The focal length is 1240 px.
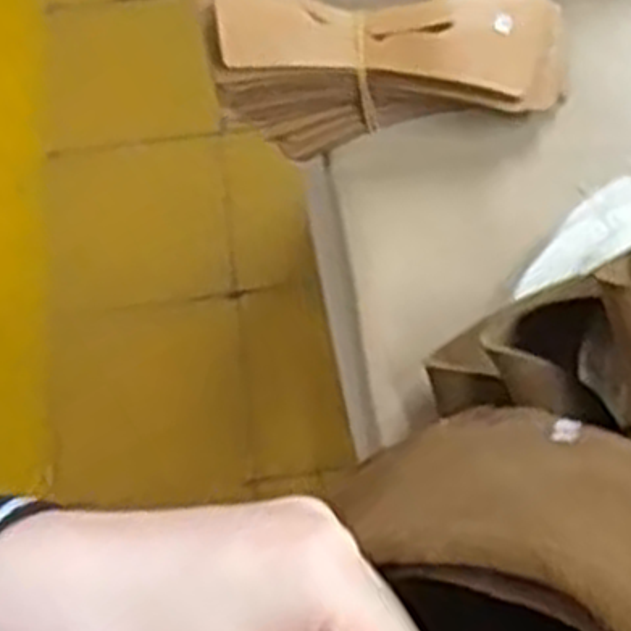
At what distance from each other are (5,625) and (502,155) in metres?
0.27

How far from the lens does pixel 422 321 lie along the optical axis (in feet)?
1.53

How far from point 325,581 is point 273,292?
0.95 m

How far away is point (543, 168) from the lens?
48.6 cm

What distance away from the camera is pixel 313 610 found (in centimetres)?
30.9

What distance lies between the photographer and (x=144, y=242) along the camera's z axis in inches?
51.04

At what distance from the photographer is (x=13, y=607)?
12.00 inches

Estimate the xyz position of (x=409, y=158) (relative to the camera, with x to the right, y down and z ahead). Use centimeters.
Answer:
(3.8, -6.3, 49.2)

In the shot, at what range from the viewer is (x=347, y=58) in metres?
0.46

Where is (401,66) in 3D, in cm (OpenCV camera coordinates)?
(3.2, -9.3, 45.9)

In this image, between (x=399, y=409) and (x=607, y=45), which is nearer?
(x=399, y=409)

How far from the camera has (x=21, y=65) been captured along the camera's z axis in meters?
1.38

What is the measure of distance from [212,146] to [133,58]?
143 millimetres

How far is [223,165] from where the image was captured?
4.305 feet

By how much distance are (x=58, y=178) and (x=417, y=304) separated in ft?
3.02

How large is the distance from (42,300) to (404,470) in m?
0.94

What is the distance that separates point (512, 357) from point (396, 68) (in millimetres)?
125

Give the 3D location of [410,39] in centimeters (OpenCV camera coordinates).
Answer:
(3.6, -10.3, 45.8)

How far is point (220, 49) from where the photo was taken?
45.0 cm
